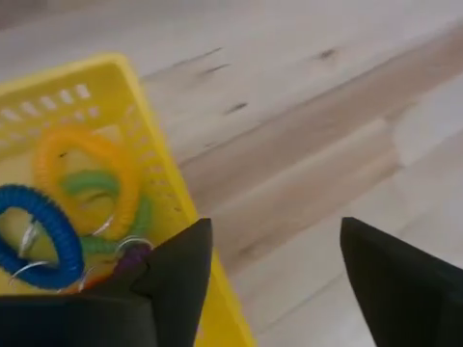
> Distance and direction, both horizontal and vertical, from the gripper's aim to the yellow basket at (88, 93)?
Left 79 millimeters and up 44 millimeters.
